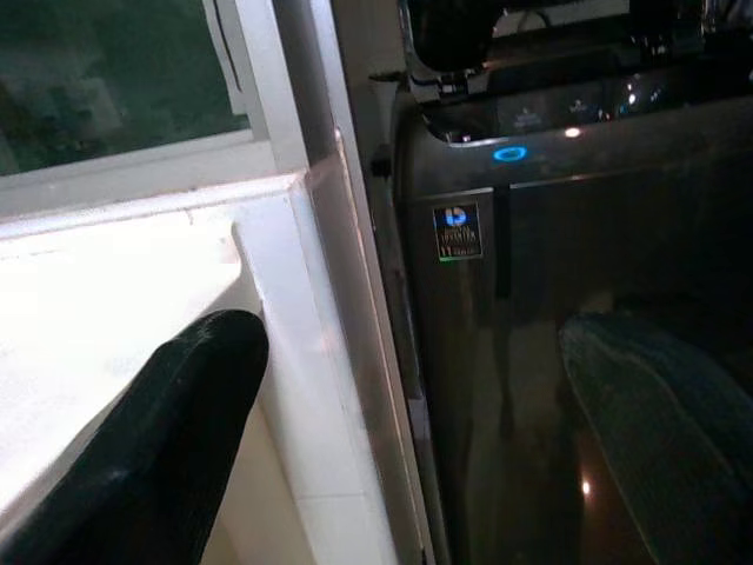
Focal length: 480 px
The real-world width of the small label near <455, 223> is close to 0.043m.
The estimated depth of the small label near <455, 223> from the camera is 0.463m.
